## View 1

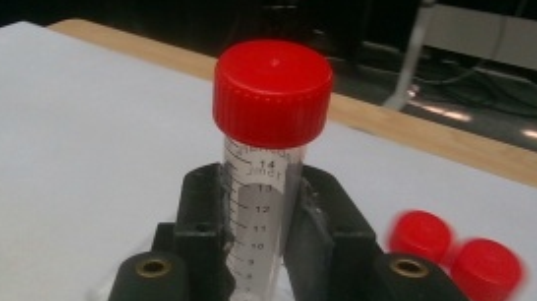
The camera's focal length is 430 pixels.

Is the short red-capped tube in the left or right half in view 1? Right
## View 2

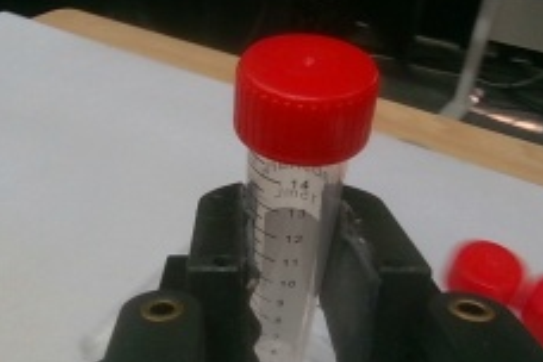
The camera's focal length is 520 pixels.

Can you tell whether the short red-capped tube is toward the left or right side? Right
